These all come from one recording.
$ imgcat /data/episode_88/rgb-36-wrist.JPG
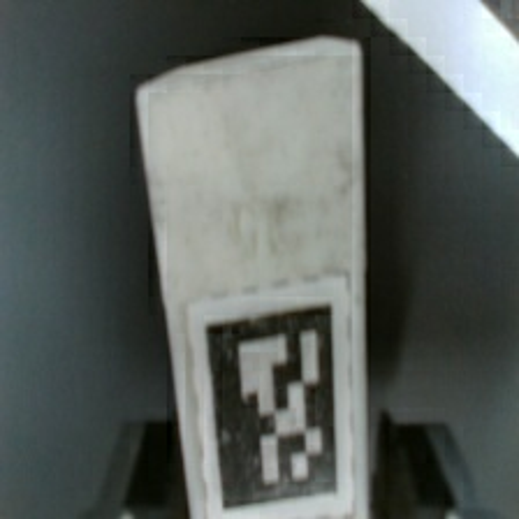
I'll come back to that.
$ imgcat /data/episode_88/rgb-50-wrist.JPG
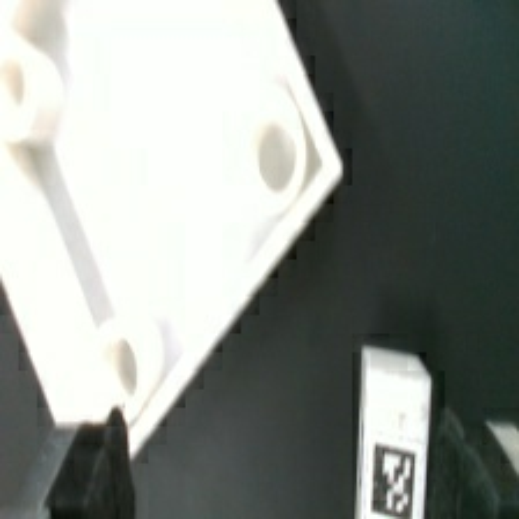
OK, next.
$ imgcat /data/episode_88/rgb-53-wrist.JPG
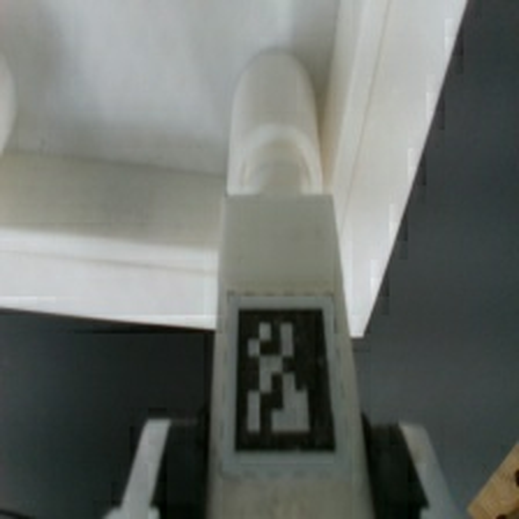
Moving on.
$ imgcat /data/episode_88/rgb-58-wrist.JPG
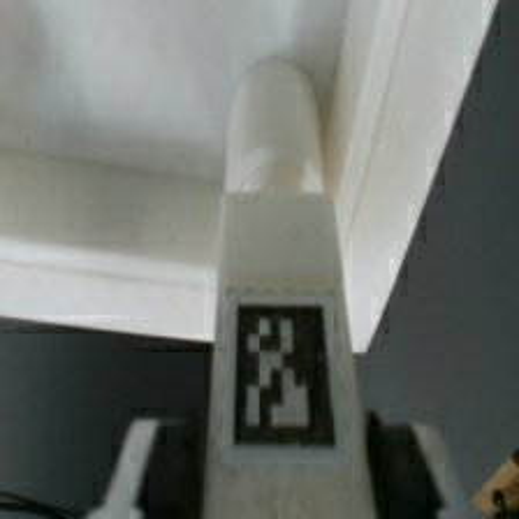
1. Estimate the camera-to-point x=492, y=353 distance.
210 millimetres
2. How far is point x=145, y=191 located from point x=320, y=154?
69 millimetres
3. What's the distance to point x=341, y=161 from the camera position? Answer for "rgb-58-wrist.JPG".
113 millimetres
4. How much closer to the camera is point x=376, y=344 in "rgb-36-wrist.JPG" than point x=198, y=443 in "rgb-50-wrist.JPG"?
143 millimetres
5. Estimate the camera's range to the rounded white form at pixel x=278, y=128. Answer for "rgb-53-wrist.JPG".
120 millimetres
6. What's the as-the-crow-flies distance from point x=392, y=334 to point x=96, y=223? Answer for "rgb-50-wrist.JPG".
189 millimetres
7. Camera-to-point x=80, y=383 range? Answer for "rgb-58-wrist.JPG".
228 millimetres
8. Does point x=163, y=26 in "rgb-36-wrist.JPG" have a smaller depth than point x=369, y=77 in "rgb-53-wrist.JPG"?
Yes
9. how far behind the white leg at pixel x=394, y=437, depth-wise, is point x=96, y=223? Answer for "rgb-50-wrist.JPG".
55 millimetres
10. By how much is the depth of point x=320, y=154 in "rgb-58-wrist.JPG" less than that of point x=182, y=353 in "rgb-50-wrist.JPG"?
109 millimetres
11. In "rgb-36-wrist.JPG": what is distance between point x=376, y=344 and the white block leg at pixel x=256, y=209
49 millimetres
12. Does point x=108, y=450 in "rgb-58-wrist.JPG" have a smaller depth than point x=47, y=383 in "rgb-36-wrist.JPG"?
No
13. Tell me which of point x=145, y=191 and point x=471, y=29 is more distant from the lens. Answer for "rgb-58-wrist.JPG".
Point x=145, y=191
